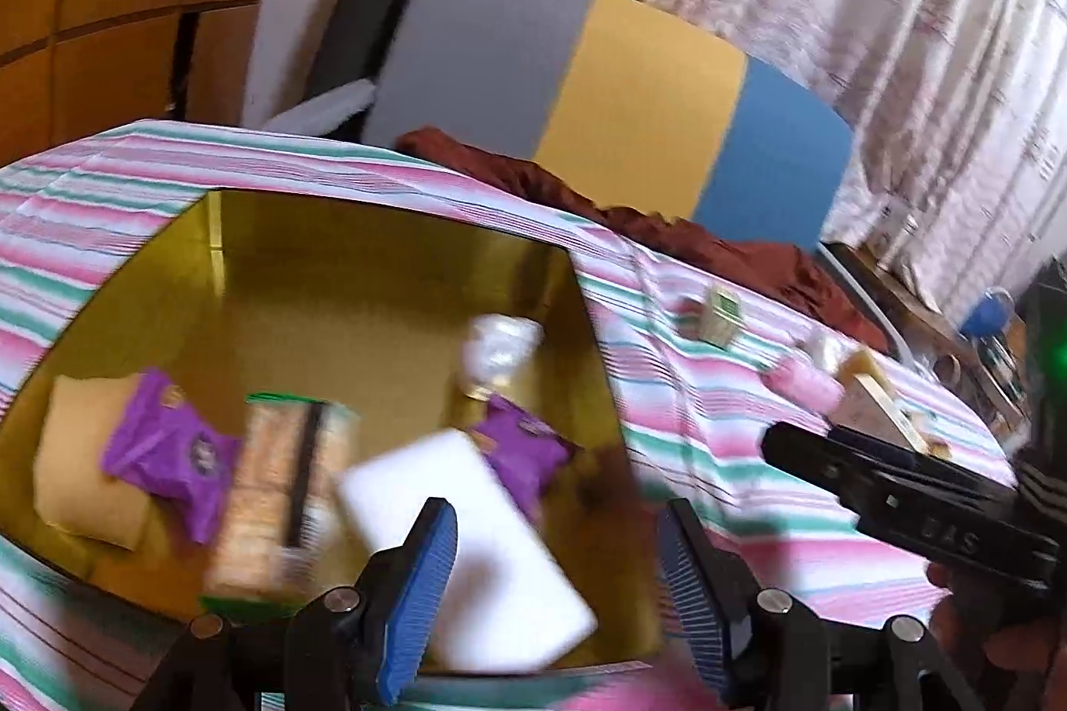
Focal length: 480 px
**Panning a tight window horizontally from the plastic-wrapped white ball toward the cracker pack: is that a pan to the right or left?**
Left

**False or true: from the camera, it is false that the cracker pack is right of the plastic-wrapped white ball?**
True

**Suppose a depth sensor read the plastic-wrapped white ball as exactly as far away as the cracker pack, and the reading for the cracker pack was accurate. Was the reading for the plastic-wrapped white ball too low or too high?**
Too low

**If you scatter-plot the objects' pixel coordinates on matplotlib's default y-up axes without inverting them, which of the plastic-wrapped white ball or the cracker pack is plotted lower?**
The plastic-wrapped white ball

